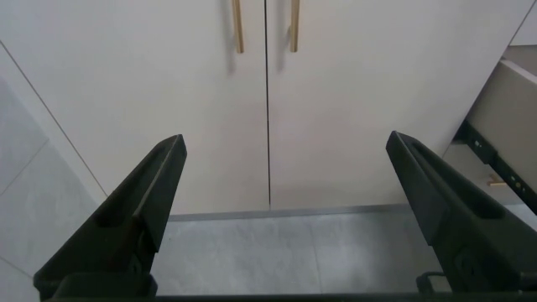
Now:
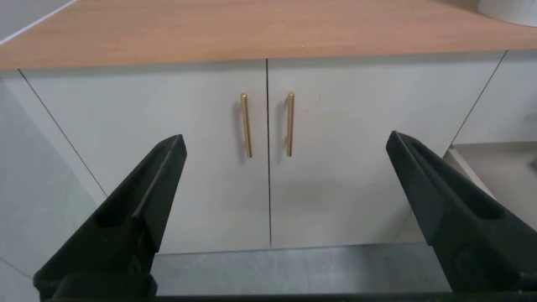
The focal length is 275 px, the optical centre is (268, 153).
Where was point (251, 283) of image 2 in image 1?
[246, 254]
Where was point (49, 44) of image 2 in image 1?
out of view
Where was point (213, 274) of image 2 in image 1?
[202, 244]
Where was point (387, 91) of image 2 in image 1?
out of view
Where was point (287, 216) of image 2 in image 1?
[290, 161]
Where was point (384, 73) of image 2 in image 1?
out of view
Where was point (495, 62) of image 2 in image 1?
out of view
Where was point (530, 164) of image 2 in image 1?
out of view
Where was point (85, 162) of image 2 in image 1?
[20, 61]
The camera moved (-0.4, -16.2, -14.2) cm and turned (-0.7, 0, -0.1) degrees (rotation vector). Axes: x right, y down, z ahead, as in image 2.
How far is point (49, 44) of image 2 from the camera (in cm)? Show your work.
Match in image 1: out of view, so can't triangulate
Estimated depth ≈ 39.2 cm
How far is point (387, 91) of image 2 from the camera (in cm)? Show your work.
Match in image 1: out of view, so can't triangulate
Estimated depth ≈ 47.9 cm
